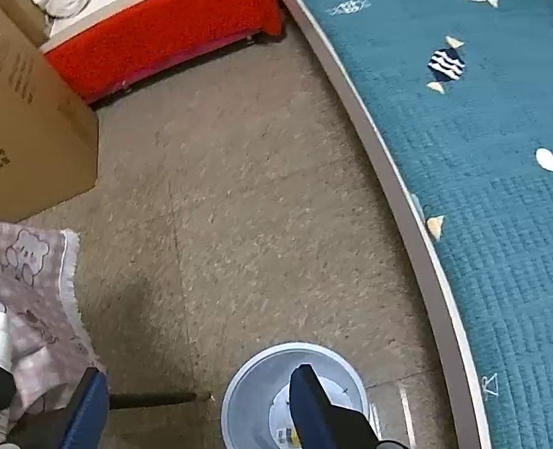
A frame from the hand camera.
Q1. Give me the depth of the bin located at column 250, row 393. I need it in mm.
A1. It's about 707 mm away.

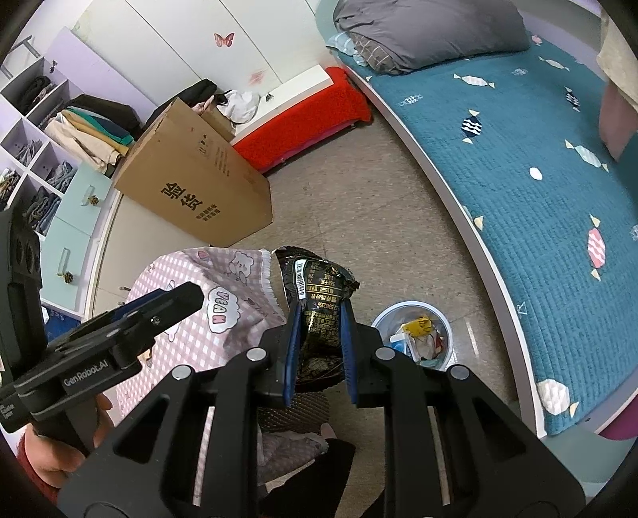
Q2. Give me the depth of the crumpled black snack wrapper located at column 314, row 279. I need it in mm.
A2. It's about 120 mm away.

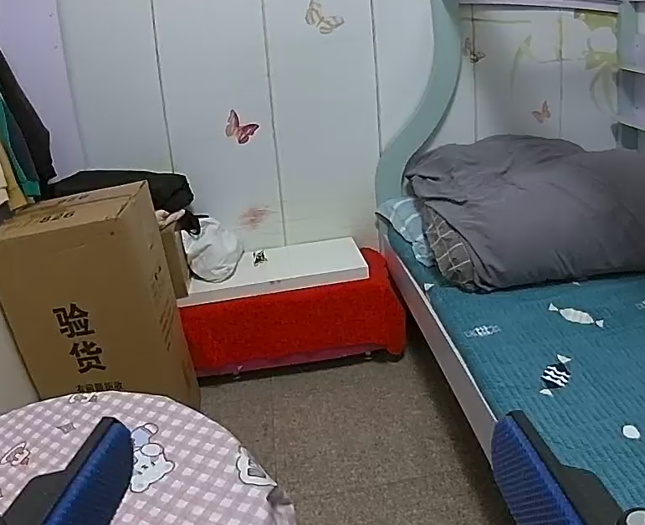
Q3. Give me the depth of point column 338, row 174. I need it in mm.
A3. It's about 1978 mm away.

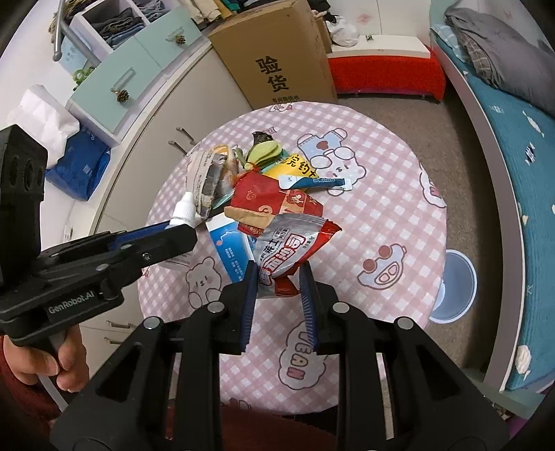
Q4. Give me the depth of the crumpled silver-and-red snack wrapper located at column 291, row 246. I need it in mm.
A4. It's about 118 mm away.

